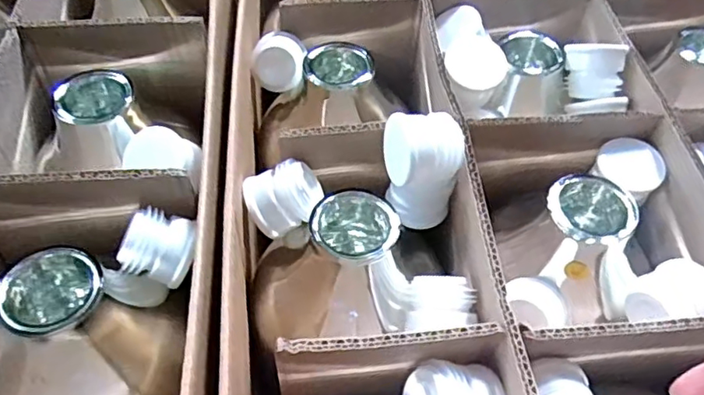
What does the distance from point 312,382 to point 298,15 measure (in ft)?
0.949

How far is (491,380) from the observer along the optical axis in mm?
302

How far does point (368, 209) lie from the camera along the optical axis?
1.126 ft

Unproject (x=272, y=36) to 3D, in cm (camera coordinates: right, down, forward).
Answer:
(-6.3, -12.8, 46.2)

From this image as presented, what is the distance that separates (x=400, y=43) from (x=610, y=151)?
7.52 inches

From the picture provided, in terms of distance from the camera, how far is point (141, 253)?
0.339m

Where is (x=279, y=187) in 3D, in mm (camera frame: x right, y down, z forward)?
(-46, -6, 365)

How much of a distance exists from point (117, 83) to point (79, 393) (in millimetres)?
202

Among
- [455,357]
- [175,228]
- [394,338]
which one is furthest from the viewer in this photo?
[175,228]

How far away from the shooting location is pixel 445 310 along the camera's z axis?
324 mm

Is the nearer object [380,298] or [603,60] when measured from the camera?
[380,298]

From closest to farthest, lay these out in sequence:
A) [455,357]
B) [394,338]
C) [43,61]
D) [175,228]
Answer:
[394,338] → [455,357] → [175,228] → [43,61]

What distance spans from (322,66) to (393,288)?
0.580 feet

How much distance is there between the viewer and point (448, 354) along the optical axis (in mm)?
313

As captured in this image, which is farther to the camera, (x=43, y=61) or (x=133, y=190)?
(x=43, y=61)

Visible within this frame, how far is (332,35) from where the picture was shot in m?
0.483

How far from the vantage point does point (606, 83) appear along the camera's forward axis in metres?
0.433

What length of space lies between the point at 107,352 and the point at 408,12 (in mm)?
337

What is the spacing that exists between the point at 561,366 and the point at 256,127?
0.284 m

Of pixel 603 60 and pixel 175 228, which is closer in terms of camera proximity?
pixel 175 228

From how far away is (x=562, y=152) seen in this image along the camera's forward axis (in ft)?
1.354

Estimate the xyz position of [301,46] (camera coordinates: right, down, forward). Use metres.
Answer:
(-0.041, -0.123, 0.472)

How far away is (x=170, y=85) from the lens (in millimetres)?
463
